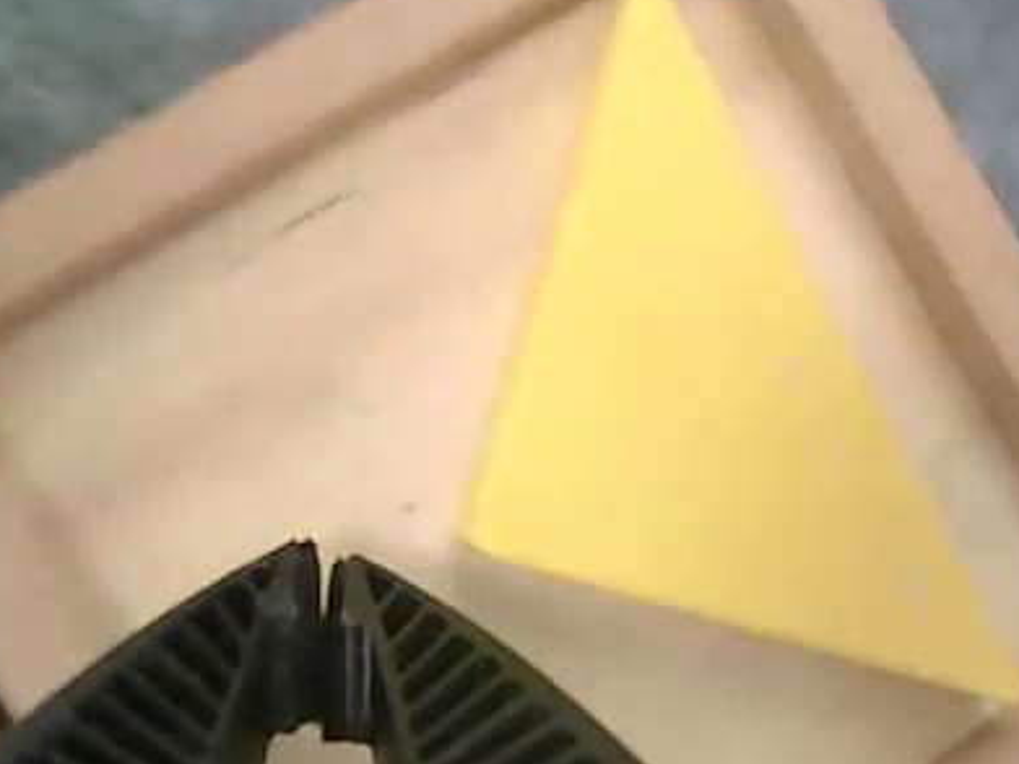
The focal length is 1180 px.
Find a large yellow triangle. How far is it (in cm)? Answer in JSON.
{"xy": [726, 401], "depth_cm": 14.8}
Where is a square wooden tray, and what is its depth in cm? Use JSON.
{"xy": [261, 97], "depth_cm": 13.8}
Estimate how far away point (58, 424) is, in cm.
13.7
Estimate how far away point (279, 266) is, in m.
0.143
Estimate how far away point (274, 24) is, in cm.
15.5
